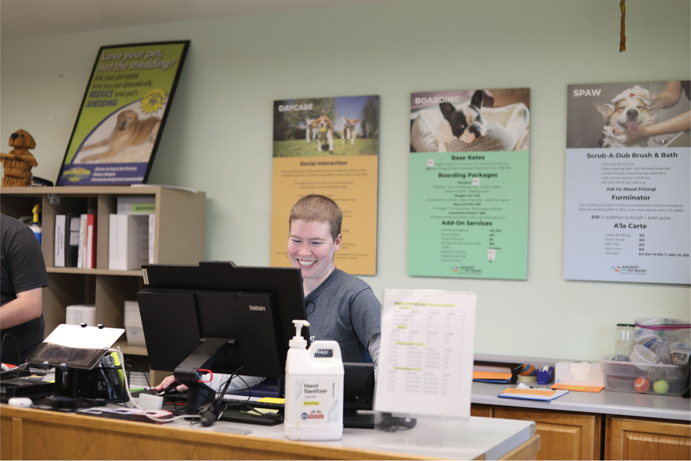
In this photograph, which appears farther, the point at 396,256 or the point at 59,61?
the point at 59,61

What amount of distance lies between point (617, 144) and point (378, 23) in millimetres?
1274

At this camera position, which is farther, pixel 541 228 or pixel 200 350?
pixel 541 228

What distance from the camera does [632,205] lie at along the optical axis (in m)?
2.82

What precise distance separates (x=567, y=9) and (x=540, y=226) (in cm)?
99

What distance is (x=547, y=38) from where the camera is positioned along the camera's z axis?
117 inches

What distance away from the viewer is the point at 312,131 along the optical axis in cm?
331

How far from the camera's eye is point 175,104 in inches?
142

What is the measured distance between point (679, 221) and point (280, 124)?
1.92 m

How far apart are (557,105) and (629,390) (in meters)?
1.26

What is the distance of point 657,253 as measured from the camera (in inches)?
110

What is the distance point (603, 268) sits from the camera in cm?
286

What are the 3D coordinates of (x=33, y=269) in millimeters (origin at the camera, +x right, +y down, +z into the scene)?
(-1113, 138, 2330)

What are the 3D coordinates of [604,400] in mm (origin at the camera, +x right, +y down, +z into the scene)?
(968, 635, 2443)

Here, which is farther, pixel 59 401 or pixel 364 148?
pixel 364 148

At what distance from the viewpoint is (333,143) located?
3.28m

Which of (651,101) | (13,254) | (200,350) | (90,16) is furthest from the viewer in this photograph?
(90,16)

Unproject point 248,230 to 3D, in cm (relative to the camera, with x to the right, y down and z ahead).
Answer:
(-51, 0, 344)

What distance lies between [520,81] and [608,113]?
414 mm

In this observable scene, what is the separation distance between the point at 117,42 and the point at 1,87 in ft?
2.87

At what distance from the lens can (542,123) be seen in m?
2.97

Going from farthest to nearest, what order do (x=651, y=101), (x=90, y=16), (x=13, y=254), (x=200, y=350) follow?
(x=90, y=16) > (x=651, y=101) > (x=13, y=254) > (x=200, y=350)

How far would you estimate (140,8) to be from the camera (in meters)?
3.42
